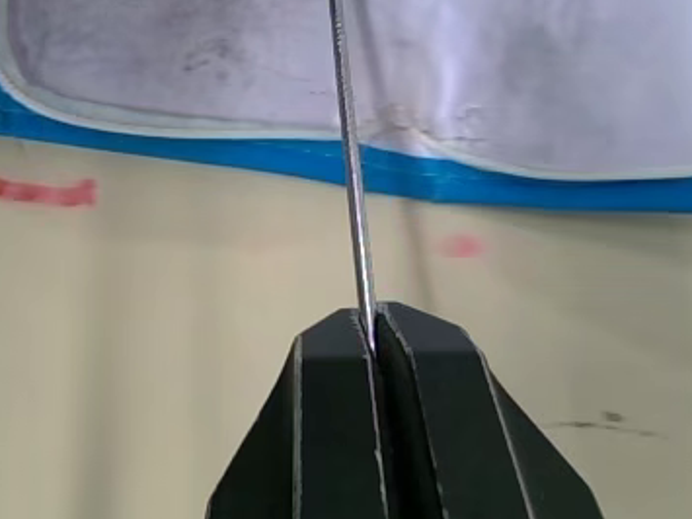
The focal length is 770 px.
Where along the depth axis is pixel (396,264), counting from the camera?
approximately 15.2cm

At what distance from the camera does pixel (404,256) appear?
approximately 15.3cm

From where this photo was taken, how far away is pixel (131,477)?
approximately 12.7cm

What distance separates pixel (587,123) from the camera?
approximately 16.8cm

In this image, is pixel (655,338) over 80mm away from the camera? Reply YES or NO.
YES

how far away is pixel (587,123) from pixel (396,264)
approximately 5.4cm

